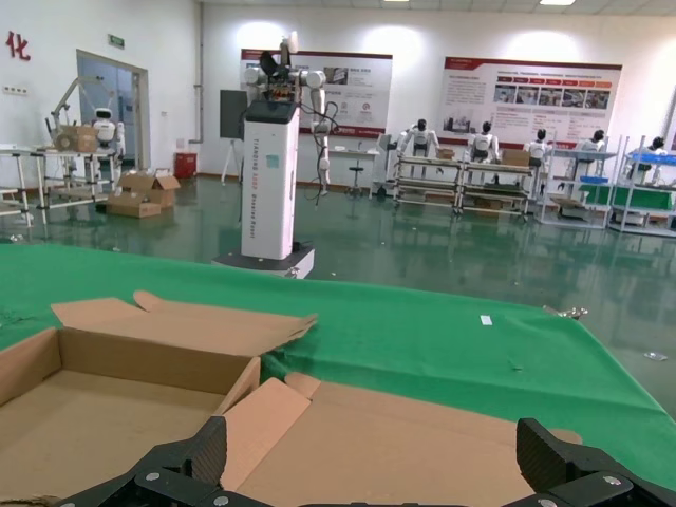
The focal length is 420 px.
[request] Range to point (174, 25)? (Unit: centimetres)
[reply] Relative to the camera, point (174, 25) sits at a depth of 630.9 centimetres.
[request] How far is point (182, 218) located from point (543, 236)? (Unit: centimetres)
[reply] The distance of point (182, 218) from point (543, 236) is about 424.2 centimetres.
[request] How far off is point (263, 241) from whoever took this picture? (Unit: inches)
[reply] The estimated depth of point (263, 241) from the camera is 103.1 inches.
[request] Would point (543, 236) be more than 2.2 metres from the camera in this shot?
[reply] yes
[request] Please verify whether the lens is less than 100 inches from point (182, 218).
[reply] no
